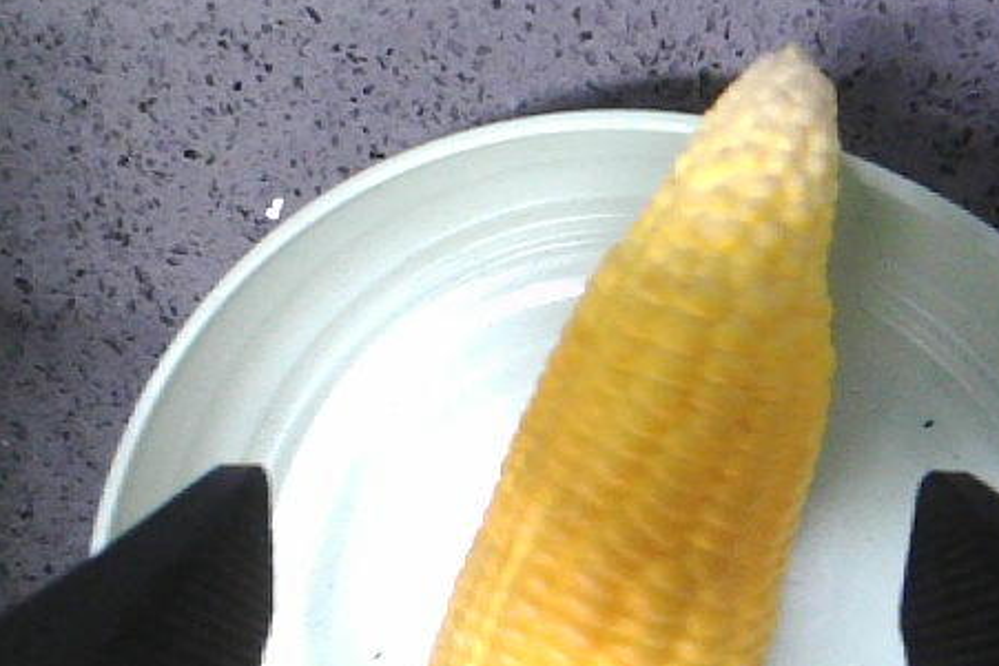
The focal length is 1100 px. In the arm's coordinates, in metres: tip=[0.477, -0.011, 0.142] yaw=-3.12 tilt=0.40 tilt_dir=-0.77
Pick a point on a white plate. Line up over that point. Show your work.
White plate: at (364, 359)
Going straight down, the gripper lands at: (657, 481)
Offset right in the picture ~ -0.067 m
Offset up in the picture ~ 0.005 m
Picture right, in the arm's axes = (cos(yaw), sin(yaw)) = (cos(-3.12), sin(-3.12)) = (-1.000, -0.022)
Picture up, in the arm's axes = (-sin(yaw), cos(yaw)) = (0.022, -1.000)
Move = offset right * picture right + offset up * picture up = -0.067 * (-1.000, -0.022) + 0.005 * (0.022, -1.000) = (0.067, -0.004) m
Target = tip + move = (0.477, -0.011) + (0.067, -0.004) = (0.544, -0.015) m
Distance to move = sqrt(0.067**2 + (-0.004)**2) = 0.067 m
Lined up before moving (within 0.02 m)? 0.067 >= 0.02, so no
